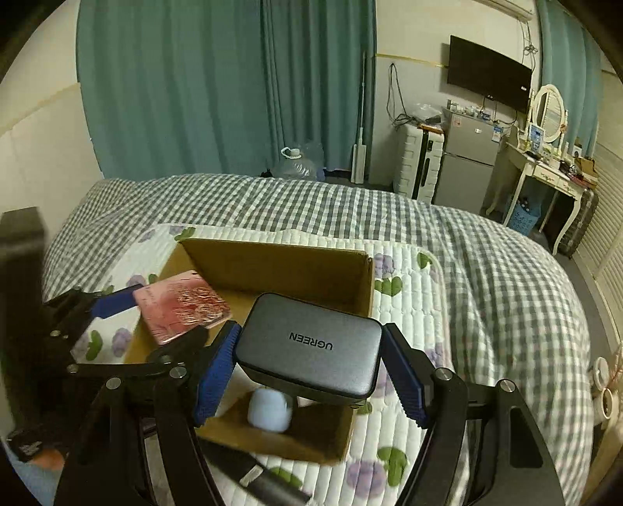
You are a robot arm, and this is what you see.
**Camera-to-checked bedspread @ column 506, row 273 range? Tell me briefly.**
It's 26.0 centimeters away.

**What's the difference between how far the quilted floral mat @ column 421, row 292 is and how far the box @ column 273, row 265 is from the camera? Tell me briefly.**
Approximately 4.4 centimeters.

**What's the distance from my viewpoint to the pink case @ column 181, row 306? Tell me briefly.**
16.6 centimeters, roughly.

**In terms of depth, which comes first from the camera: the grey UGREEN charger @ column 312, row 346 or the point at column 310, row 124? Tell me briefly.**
Closer: the grey UGREEN charger @ column 312, row 346

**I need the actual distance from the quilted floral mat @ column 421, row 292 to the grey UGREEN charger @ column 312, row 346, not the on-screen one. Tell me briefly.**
I'd say 25.4 centimeters.

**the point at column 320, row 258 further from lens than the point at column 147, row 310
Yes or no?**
yes

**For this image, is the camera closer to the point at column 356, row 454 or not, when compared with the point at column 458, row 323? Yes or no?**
yes

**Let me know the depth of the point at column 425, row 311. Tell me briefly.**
About 28.2 centimeters from the camera.

